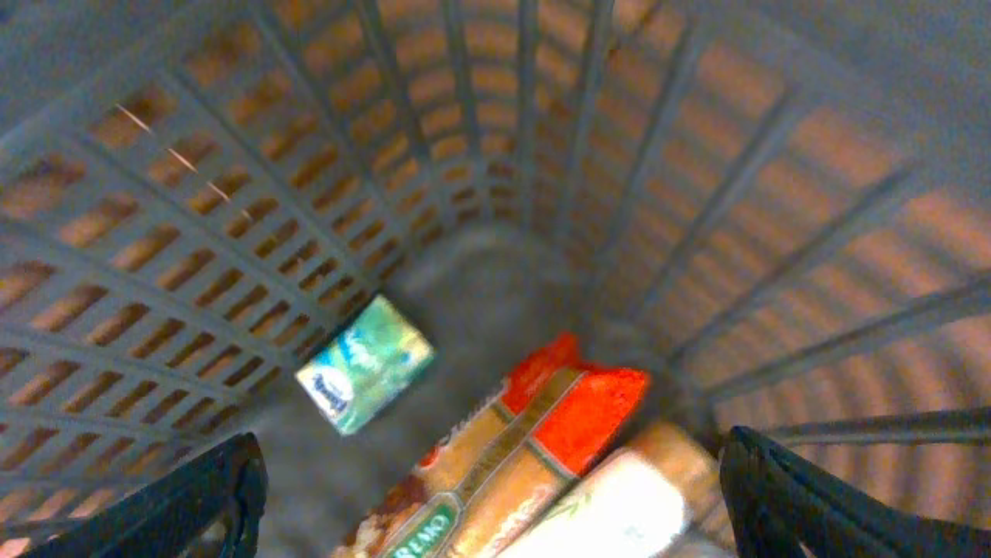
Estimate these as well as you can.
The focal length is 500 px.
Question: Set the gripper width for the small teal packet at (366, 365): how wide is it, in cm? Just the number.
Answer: 8.0

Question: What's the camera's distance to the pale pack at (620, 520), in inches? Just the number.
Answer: 10.1

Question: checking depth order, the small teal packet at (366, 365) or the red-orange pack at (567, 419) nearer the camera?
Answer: red-orange pack

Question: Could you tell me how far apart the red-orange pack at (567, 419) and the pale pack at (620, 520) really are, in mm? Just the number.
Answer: 57

